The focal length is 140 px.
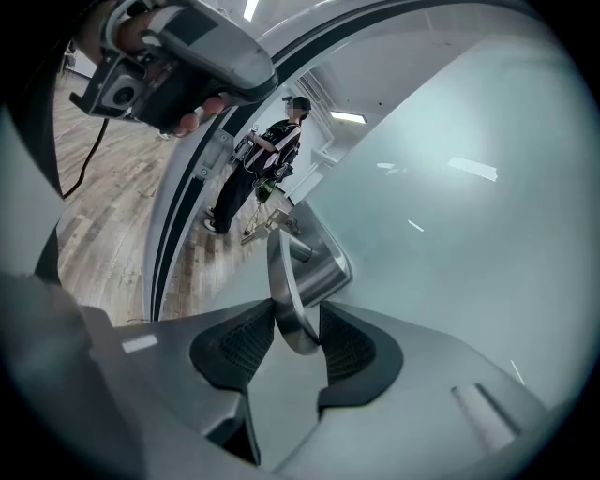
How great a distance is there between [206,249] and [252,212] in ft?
3.580

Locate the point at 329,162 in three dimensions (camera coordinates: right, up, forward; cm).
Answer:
(76.2, 193.9, 358.8)

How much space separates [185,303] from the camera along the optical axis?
2.258 ft

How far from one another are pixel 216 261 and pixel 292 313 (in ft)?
4.083

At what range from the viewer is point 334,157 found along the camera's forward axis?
3.637 metres

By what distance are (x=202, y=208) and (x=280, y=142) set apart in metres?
1.047

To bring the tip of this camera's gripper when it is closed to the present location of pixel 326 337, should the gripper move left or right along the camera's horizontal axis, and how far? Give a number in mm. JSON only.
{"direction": "right", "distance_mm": 25}

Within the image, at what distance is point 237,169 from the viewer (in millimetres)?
1120

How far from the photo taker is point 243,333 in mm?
65

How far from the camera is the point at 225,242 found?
51.17 inches

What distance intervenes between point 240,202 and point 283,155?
57.4 centimetres

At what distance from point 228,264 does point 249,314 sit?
1.272 metres

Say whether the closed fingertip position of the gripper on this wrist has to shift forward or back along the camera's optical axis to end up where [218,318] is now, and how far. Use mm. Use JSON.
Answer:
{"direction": "back", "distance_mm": 39}

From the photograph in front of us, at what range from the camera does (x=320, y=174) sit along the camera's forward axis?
3735mm

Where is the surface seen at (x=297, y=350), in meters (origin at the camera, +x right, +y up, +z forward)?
(-0.003, -0.088, 0.089)

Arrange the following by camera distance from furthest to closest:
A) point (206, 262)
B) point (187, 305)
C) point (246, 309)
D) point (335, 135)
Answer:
point (335, 135)
point (206, 262)
point (187, 305)
point (246, 309)

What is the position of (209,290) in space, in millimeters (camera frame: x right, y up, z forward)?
(-670, -413, 881)

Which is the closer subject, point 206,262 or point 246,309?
point 246,309

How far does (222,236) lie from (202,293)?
0.636m

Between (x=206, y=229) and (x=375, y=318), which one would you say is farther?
(x=206, y=229)

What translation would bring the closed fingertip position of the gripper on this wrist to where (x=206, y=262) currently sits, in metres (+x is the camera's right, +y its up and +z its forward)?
(-0.761, -0.178, 0.900)

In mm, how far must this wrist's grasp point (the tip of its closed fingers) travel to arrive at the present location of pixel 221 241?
1392

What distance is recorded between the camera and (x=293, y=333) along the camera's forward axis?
89 millimetres

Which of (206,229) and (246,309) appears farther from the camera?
(206,229)

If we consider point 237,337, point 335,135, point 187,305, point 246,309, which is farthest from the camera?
point 335,135

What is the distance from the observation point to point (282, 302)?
0.310ft

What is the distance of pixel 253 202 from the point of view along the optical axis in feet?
7.477
